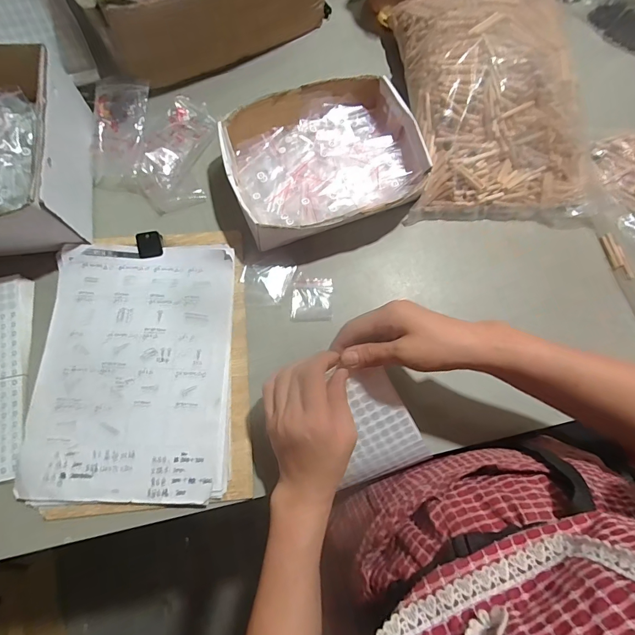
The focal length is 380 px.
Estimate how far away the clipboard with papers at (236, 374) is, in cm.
44.3
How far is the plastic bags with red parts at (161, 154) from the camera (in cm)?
50.8
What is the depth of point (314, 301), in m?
0.480
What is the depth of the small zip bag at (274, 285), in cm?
48.2
